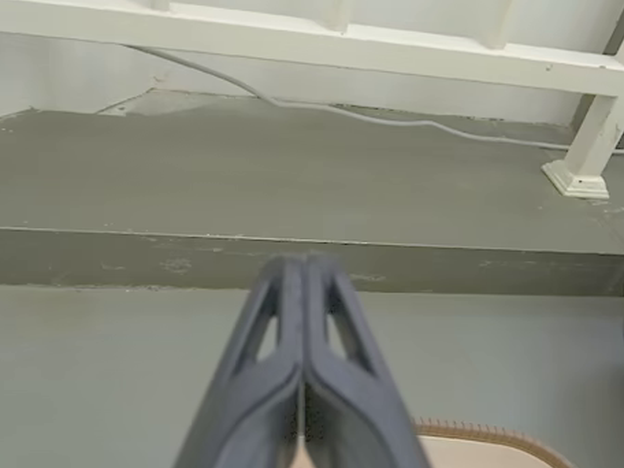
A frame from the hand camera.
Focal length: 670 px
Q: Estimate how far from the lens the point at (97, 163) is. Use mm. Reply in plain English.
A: Measured from the camera, the point at (97, 163) is 784 millimetres away.
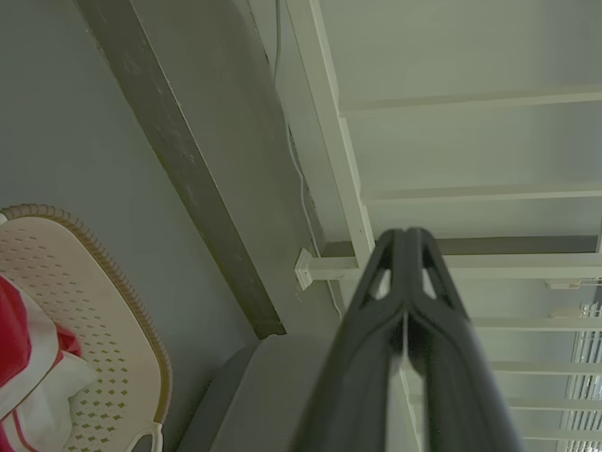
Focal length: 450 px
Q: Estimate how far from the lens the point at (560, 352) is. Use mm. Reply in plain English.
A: Measured from the camera, the point at (560, 352) is 1163 millimetres away.
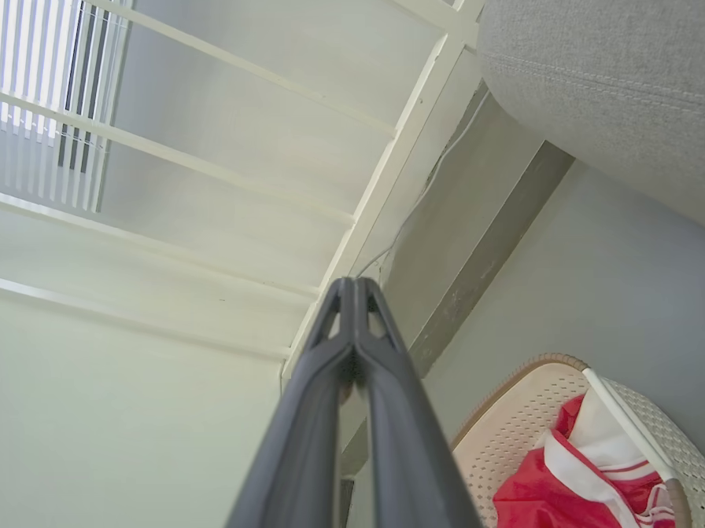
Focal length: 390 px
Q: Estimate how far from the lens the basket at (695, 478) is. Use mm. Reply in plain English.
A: Measured from the camera, the basket at (695, 478) is 304 millimetres away.
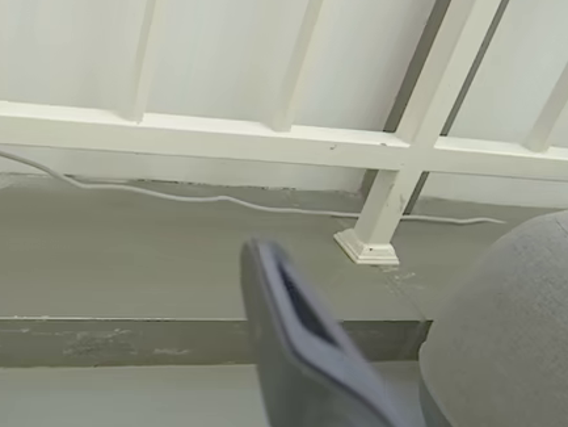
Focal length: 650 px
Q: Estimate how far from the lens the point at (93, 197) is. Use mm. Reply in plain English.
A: Measured from the camera, the point at (93, 197) is 950 millimetres away.
